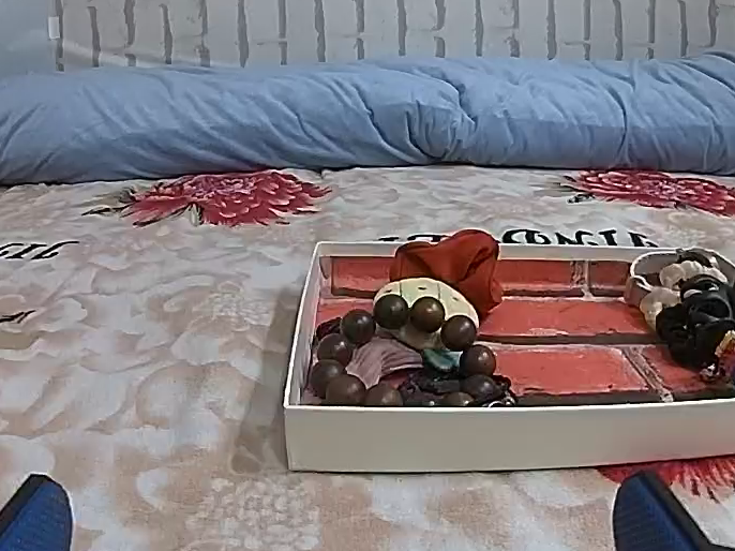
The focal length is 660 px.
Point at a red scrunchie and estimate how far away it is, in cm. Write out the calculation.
Location: (447, 262)
Opposite edges: (408, 242), (499, 282)
Size in pixels = sqrt((499 - 408)^2 + (282 - 242)^2) = 99 px
Physical size ≈ 6.4 cm
Depth = focal length * physical size / size in pixels = 660 * 6.4 / 99 = 42.7 cm
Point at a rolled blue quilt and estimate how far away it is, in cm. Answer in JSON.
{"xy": [404, 133], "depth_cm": 92.5}
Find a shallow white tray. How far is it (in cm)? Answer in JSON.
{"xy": [575, 441], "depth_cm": 28.1}
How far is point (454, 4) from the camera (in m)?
1.26
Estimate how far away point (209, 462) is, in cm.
29.9
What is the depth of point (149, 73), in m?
1.02
